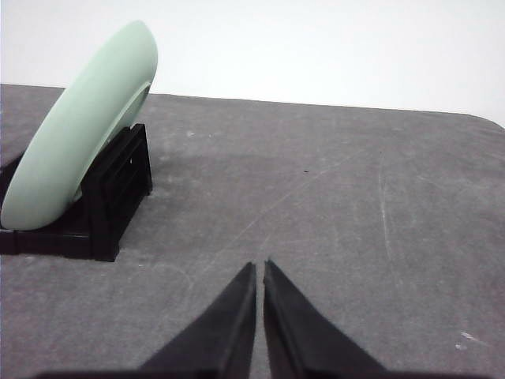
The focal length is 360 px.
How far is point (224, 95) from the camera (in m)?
0.72
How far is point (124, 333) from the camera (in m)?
0.25
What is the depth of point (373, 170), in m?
0.48
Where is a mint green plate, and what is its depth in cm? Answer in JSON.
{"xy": [102, 103], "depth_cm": 23.6}
